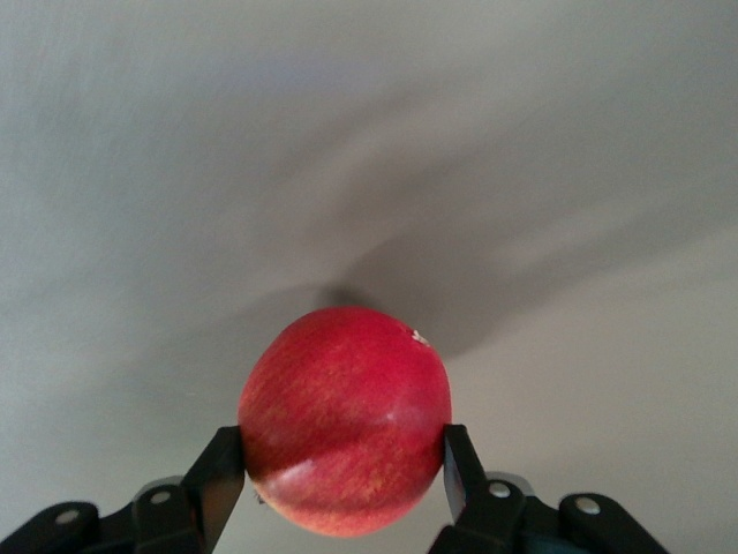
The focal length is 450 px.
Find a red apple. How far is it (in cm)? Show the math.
Pixel: (344, 406)
Edges: (294, 522), (395, 320)
Size in pixels = √((395 - 294)² + (522 - 320)²) = 226 px
Actual size ≈ 7.3 cm
Depth = focal length × actual size / size in pixels = 450 × 7.3 / 226 = 14.5 cm
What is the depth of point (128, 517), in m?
0.108
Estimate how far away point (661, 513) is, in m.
0.325
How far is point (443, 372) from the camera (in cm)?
16.1
